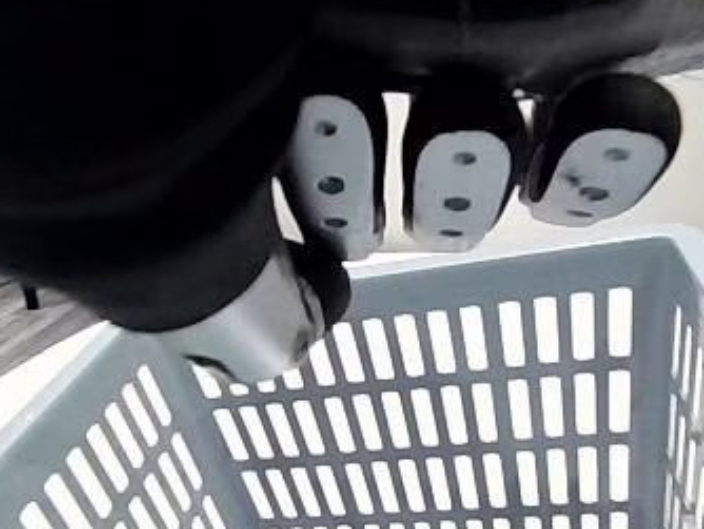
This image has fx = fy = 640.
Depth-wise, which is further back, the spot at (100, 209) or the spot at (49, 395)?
spot at (49, 395)
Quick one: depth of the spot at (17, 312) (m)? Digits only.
2.021
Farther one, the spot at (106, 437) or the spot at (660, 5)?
spot at (106, 437)
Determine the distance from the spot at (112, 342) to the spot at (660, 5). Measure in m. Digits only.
0.246
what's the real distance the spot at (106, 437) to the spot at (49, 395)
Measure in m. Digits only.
0.032
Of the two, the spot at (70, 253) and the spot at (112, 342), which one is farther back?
spot at (112, 342)
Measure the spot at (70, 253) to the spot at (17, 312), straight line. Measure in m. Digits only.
2.226
